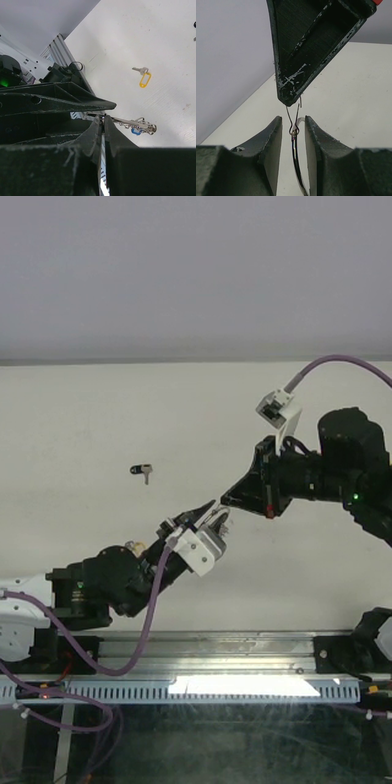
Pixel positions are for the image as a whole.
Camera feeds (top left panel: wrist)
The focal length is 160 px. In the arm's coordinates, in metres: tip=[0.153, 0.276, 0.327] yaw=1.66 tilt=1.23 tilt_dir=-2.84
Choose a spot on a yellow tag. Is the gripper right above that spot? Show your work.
Yellow tag: at (143, 78)
Going straight down, the gripper lands at: (167, 135)
Offset right in the image ~ -0.049 m
Offset up in the image ~ 0.168 m
Image right, in the arm's axes = (cos(yaw), sin(yaw)) = (cos(1.66), sin(1.66)) = (-0.089, 0.996)
Image up, in the arm's axes = (-sin(yaw), cos(yaw)) = (-0.996, -0.089)
Move = offset right * image right + offset up * image up = -0.049 * (-0.089, 0.996) + 0.168 * (-0.996, -0.089) = (-0.163, -0.064) m
Goal = tip + move = (0.153, 0.276) + (-0.163, -0.064) = (-0.010, 0.212) m
Length of the move = sqrt((-0.163)**2 + (-0.064)**2) = 0.175 m
Lined up (within 0.02 m)? 0.175 >= 0.02, so no
